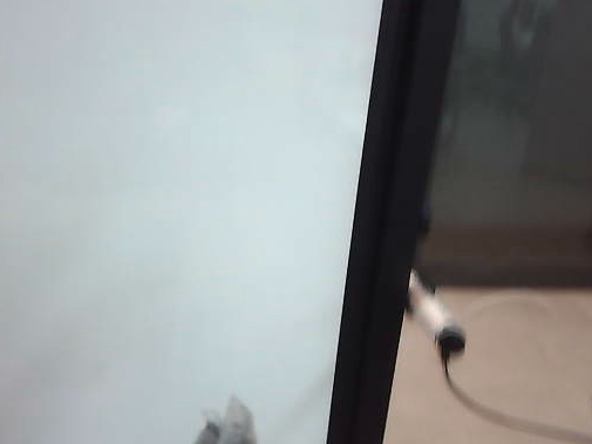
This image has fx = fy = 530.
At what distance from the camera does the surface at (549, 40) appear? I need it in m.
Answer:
1.95 m
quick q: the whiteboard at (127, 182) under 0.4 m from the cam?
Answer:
Yep
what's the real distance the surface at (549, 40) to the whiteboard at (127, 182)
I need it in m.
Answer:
2.02 m
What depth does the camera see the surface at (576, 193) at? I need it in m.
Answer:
2.20 m
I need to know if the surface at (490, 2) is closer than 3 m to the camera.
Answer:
Yep
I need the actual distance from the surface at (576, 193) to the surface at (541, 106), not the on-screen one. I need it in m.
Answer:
0.42 m
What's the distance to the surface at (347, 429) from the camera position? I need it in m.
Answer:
0.37 m
